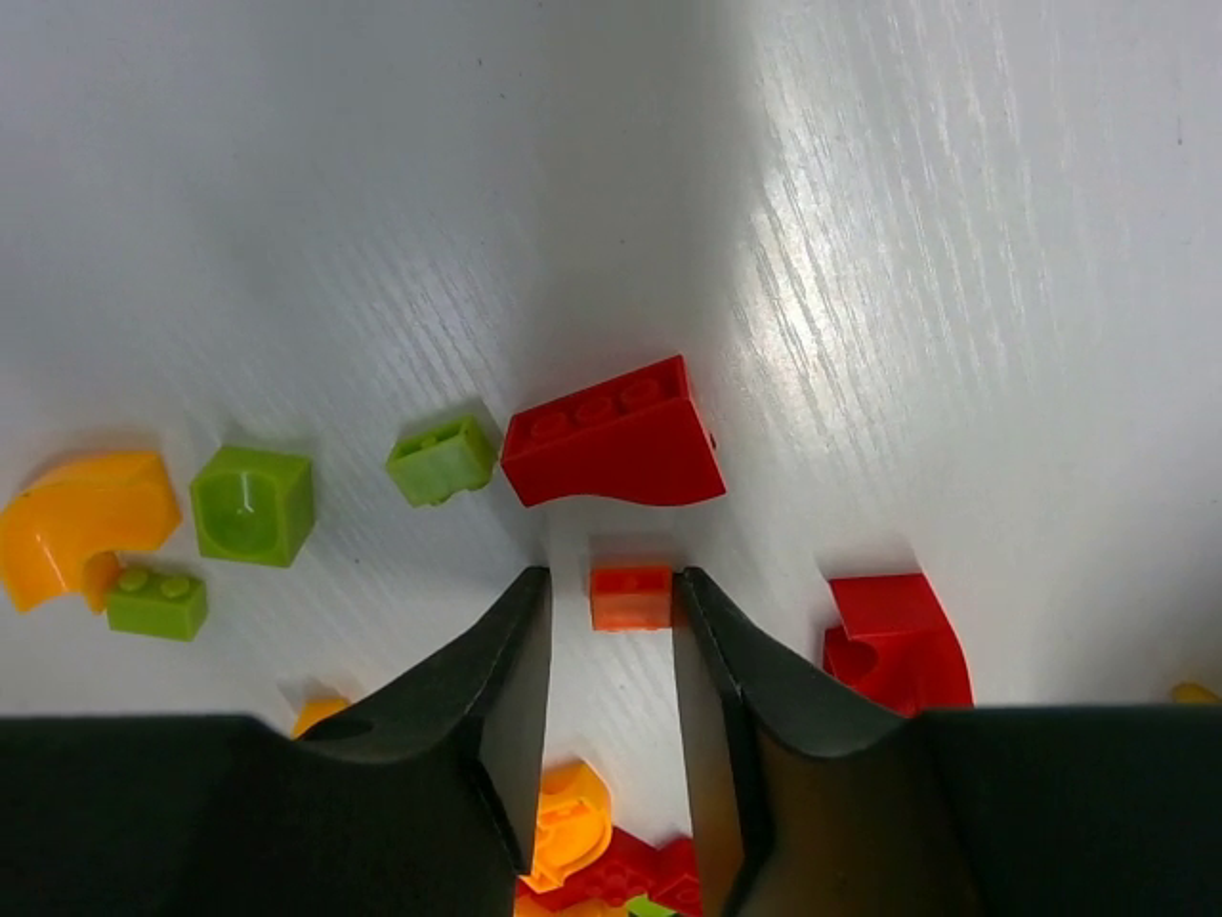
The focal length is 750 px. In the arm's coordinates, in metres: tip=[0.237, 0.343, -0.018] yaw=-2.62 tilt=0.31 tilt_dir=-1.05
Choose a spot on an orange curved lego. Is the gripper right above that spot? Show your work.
Orange curved lego: pixel (96, 507)
Spot straight below the gripper: (610, 576)
Offset right in the image: about -0.092 m
Offset up in the image: about 0.021 m
Image right, in the arm's axes = (cos(yaw), sin(yaw)) = (cos(-2.62), sin(-2.62)) = (-0.867, -0.498)
Image up, in the arm's axes = (-sin(yaw), cos(yaw)) = (0.498, -0.867)
Move = offset right * image right + offset up * image up = -0.092 * (-0.867, -0.498) + 0.021 * (0.498, -0.867) = (0.090, 0.028) m
New position = tip + move = (0.237, 0.343) + (0.090, 0.028) = (0.327, 0.371) m
Distance to move = sqrt(0.090^2 + 0.028^2) = 0.094 m
Lined up (within 0.02 m)? 0.094 >= 0.02, so no
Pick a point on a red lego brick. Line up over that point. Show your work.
Red lego brick: pixel (631, 440)
Spot straight below the gripper: (610, 576)
Offset right in the image: about 0.003 m
Offset up in the image: about 0.039 m
Image right, in the arm's axes = (cos(yaw), sin(yaw)) = (cos(-2.62), sin(-2.62)) = (-0.867, -0.498)
Image up, in the arm's axes = (-sin(yaw), cos(yaw)) = (0.498, -0.867)
Move = offset right * image right + offset up * image up = 0.003 * (-0.867, -0.498) + 0.039 * (0.498, -0.867) = (0.017, -0.035) m
New position = tip + move = (0.237, 0.343) + (0.017, -0.035) = (0.254, 0.308) m
Distance to move = sqrt(0.017^2 + (-0.035)^2) = 0.039 m
Lined up before moving (within 0.02 m)? 0.039 >= 0.02, so no
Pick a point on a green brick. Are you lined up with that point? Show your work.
Green brick: pixel (440, 463)
Spot straight below the gripper: (610, 576)
Offset right in the image: about -0.029 m
Offset up in the image: about 0.029 m
Image right, in the arm's axes = (cos(yaw), sin(yaw)) = (cos(-2.62), sin(-2.62)) = (-0.867, -0.498)
Image up, in the arm's axes = (-sin(yaw), cos(yaw)) = (0.498, -0.867)
Move = offset right * image right + offset up * image up = -0.029 * (-0.867, -0.498) + 0.029 * (0.498, -0.867) = (0.040, -0.011) m
New position = tip + move = (0.237, 0.343) + (0.040, -0.011) = (0.277, 0.332) m
Distance to move = sqrt(0.040^2 + (-0.011)^2) = 0.041 m
Lined up (within 0.02 m)? 0.041 >= 0.02, so no
